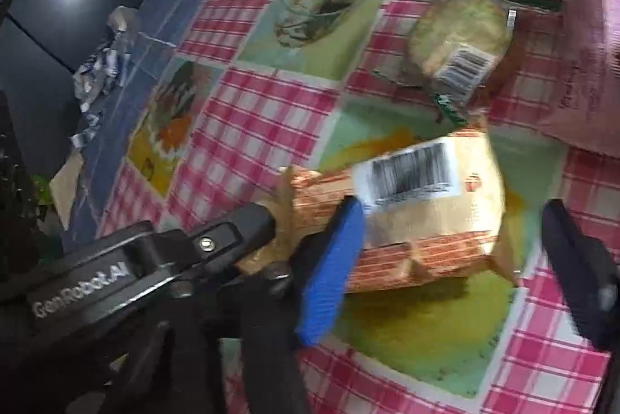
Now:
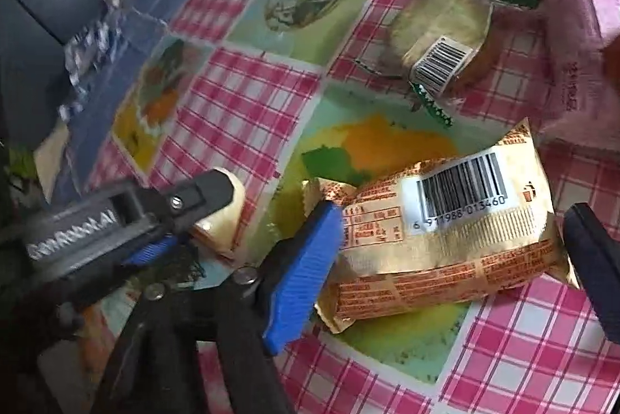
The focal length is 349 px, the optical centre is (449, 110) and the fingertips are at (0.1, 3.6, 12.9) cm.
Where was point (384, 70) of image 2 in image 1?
[404, 81]
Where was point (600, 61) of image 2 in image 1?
[616, 66]
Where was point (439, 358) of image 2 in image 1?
[478, 372]
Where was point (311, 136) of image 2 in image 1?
[333, 154]
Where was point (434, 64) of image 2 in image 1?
[455, 73]
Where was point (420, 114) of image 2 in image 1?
[445, 125]
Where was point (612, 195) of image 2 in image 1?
out of view
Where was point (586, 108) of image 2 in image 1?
[613, 112]
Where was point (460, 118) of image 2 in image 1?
[485, 127]
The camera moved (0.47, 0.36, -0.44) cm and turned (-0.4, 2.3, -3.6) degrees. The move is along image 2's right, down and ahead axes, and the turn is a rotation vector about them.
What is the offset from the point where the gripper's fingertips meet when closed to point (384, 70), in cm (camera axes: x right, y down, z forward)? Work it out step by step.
In image 1: (404, 81)
Lens distortion: small
With the camera's turn undone = (404, 81) rotated by (0.4, -2.3, 3.6) degrees = (392, 75)
Disparity in x = 392 - 384 = 8 px, too small to triangulate
Depth by eye: about 16.6 cm
Right of the camera = (x - centre x) * depth / focal length = (384 - 449) * 16.6 / 349 = -3.1 cm
Down from the camera = (y - centre y) * depth / focal length = (70 - 110) * 16.6 / 349 = -1.9 cm
Offset = (right, down, depth) - fingertips = (-3.1, -1.9, 16.6) - (0.1, 3.6, 12.9) = (-3.2, -5.5, 3.7) cm
Between the fingers? no
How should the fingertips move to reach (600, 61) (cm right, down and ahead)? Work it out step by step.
In image 1: (616, 66)
Lens distortion: too large to triangulate
Depth by eye: about 12.0 cm
Right of the camera: about 5.6 cm
Down from the camera: about -1.8 cm
Offset = (right, down, depth) - fingertips = (5.6, -1.8, 12.0) - (0.1, 3.6, 12.9) = (5.5, -5.4, -0.9) cm
Between the fingers? no
